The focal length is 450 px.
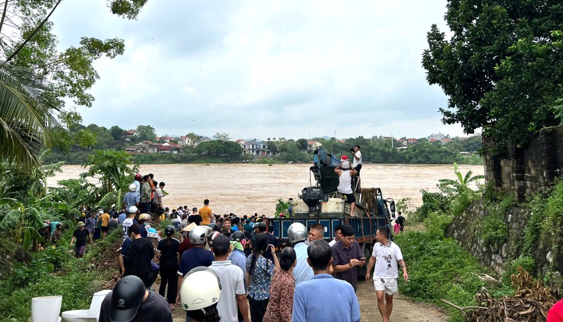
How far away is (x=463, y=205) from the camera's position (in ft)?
45.1

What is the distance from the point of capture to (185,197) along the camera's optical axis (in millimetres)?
38375

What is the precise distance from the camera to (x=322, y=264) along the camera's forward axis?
3443 mm

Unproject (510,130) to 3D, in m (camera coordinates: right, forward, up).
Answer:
(4.89, 9.66, 0.64)

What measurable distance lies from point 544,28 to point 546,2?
886 mm

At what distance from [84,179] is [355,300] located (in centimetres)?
2055

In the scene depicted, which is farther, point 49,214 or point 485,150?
point 49,214

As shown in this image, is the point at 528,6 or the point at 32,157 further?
the point at 528,6

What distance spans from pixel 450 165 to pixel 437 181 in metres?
25.5

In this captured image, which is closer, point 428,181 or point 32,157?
point 32,157

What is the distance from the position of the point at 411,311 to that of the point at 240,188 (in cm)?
3826

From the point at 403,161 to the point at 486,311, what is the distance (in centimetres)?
7333

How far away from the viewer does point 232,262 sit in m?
5.14

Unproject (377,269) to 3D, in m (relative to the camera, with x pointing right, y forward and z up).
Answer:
(1.40, 6.64, -1.60)

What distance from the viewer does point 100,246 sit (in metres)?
10.6

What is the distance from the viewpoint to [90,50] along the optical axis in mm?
14062

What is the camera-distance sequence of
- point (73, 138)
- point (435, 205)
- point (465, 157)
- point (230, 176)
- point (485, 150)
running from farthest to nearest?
point (465, 157) > point (230, 176) > point (435, 205) > point (73, 138) > point (485, 150)

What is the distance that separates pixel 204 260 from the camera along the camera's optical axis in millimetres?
5234

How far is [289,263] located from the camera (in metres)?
4.23

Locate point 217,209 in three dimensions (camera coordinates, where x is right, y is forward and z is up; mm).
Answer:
(-4523, 31953, -3410)

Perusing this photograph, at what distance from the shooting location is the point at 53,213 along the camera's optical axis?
1672 centimetres

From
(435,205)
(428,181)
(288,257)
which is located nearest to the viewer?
(288,257)

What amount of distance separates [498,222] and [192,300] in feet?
28.7
